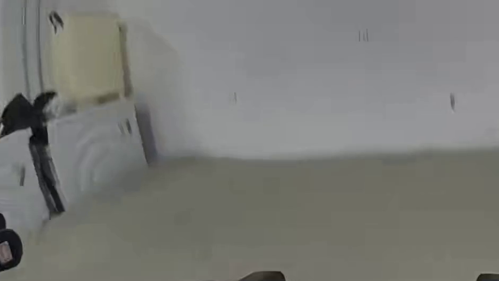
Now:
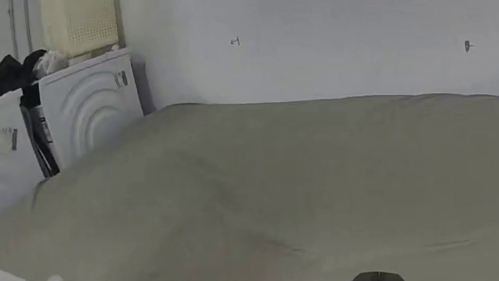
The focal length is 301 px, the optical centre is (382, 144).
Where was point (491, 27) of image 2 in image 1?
[476, 80]
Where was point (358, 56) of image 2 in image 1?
[347, 113]
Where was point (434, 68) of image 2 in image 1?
[420, 123]
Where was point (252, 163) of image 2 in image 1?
[236, 217]
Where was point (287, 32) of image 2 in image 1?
[281, 89]
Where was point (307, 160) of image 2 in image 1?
[286, 217]
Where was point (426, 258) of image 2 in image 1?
out of view
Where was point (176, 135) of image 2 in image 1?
[173, 184]
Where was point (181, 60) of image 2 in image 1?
[183, 110]
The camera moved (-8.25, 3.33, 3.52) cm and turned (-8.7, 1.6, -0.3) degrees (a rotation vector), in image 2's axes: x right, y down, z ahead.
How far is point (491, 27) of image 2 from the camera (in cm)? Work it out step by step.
In image 1: (476, 80)
Lens distortion: too large to triangulate
Estimated depth ≈ 106.9 cm
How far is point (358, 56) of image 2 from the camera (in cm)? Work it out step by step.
In image 1: (347, 113)
Lens distortion: small
With the camera's turn undone = (347, 113) rotated by (8.7, -1.6, 0.3) degrees = (338, 65)
Parallax in x = 338 − 358 = -20 px
Pixels from centre = 338 − 382 = -44 px
Depth = (focal length × move right − pixels from centre × move ahead) ÷ parallax = (301 × (-8.25) − (-44) × 3.52) ÷ (-20) = (-2483.25 − (-154.88)) ÷ (-20) = -2328.37 ÷ (-20) = 116.4 cm
